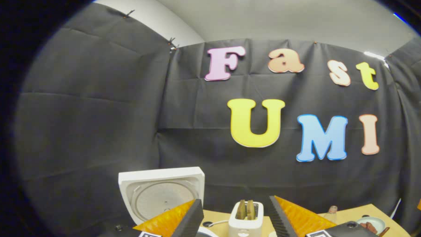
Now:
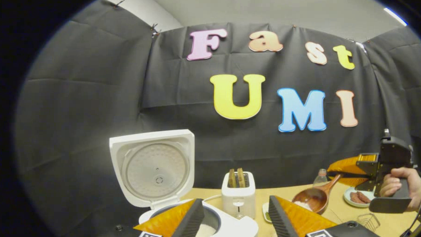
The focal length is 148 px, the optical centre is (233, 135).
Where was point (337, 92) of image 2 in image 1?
[361, 117]
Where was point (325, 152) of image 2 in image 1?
[343, 181]
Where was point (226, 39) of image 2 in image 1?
[244, 58]
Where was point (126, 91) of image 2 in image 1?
[143, 111]
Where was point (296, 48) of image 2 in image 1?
[318, 67]
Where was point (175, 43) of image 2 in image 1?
[192, 60]
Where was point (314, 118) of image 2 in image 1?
[335, 147]
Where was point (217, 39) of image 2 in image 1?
[235, 58]
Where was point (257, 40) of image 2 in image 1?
[277, 59]
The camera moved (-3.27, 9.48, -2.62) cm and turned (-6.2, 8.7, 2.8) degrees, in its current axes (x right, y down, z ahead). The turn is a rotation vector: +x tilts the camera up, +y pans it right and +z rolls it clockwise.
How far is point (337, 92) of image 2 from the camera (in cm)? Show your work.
Match in image 1: (361, 117)
Lens distortion: too large to triangulate
Depth by eye ≈ 87.5 cm
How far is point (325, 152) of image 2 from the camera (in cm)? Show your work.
Match in image 1: (343, 181)
Lens distortion: too large to triangulate
Depth by eye ≈ 93.4 cm
